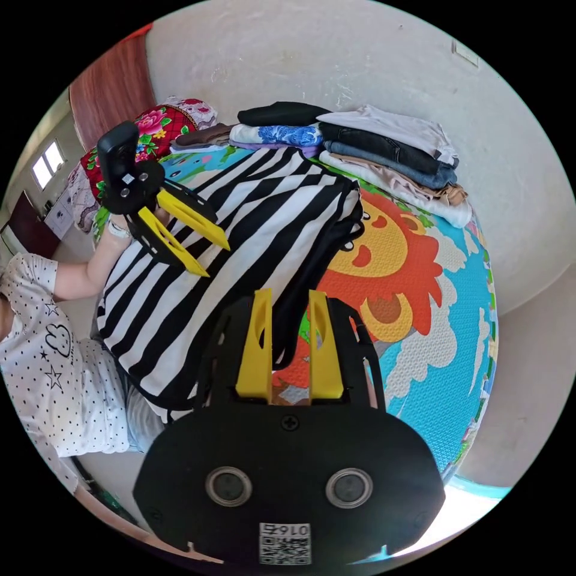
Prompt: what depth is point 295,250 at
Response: 32.8 cm

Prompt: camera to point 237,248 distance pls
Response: 33.2 cm

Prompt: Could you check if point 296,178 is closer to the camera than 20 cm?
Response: No

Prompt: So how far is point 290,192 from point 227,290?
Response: 29.0 cm

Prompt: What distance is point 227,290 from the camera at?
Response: 29.5 cm

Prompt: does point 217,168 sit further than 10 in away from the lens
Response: Yes

